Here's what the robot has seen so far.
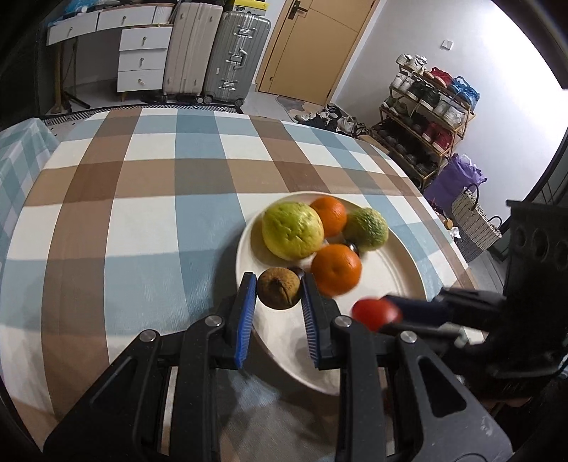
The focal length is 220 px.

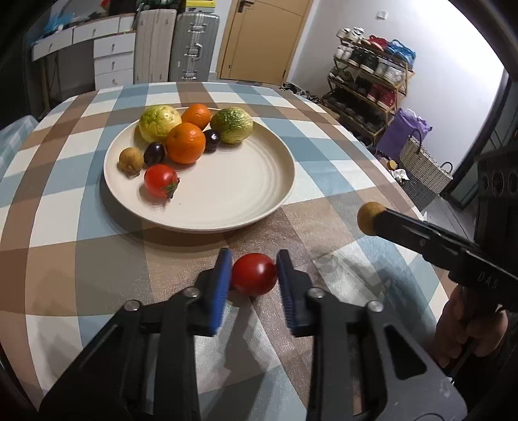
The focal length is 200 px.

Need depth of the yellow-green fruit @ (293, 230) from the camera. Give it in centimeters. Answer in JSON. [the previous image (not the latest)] {"value_cm": 16.0}
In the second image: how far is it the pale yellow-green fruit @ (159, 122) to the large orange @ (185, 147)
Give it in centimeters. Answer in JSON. {"value_cm": 4.7}
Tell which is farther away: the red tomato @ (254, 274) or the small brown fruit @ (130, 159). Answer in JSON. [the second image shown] {"value": "small brown fruit"}
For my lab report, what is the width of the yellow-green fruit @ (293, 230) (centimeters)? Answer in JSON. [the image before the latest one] {"value_cm": 4.8}
